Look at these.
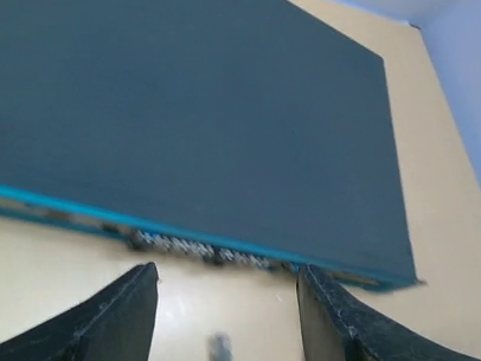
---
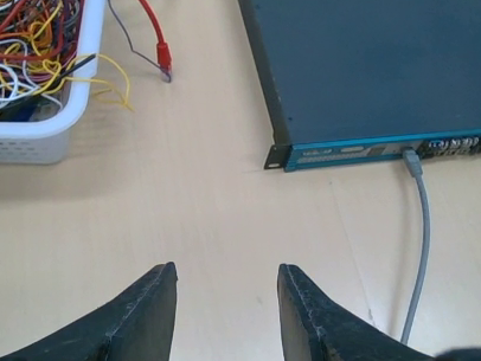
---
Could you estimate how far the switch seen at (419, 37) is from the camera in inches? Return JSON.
{"value_in": 21.4}
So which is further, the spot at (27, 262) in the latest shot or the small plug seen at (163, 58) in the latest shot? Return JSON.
{"value": "small plug seen at (163, 58) in the latest shot"}
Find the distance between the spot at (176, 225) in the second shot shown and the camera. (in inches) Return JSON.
{"value_in": 17.1}
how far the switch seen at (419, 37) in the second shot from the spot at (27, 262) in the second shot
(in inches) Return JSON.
{"value_in": 18.9}
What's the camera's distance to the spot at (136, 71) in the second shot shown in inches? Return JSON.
{"value_in": 20.6}
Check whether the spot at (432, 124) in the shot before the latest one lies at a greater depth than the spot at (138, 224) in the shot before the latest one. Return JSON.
{"value": true}
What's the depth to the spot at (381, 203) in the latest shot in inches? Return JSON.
{"value_in": 18.7}
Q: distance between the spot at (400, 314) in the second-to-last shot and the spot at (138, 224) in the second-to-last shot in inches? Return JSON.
{"value_in": 12.7}
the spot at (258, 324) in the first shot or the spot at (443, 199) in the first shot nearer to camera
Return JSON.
{"value": "spot at (258, 324) in the first shot"}
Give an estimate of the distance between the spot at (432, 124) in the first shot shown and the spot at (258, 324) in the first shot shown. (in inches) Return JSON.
{"value_in": 18.3}
